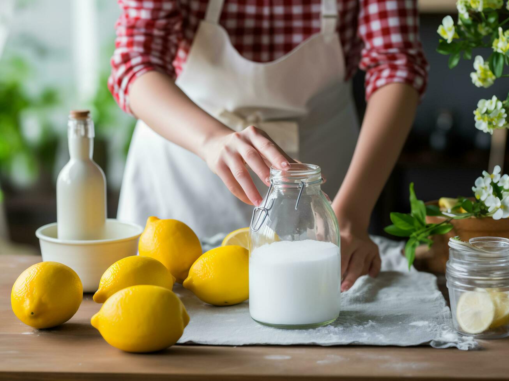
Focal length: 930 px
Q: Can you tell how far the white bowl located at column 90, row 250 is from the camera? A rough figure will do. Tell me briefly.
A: Approximately 1098 mm.
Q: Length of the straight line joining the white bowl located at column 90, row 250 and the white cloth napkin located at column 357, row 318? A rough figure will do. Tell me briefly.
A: Straight line: 326 mm.
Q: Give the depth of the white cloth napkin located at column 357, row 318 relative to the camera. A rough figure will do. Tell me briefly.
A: It's roughly 1033 mm from the lens.
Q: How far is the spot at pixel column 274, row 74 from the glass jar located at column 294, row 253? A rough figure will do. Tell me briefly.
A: Around 581 mm.
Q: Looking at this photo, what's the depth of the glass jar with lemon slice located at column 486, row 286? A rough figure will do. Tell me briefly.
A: I'd estimate 982 mm.
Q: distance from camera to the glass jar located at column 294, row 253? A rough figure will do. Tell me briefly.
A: Depth: 1002 mm.
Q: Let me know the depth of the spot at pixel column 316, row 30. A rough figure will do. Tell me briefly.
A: Estimated at 1539 mm.
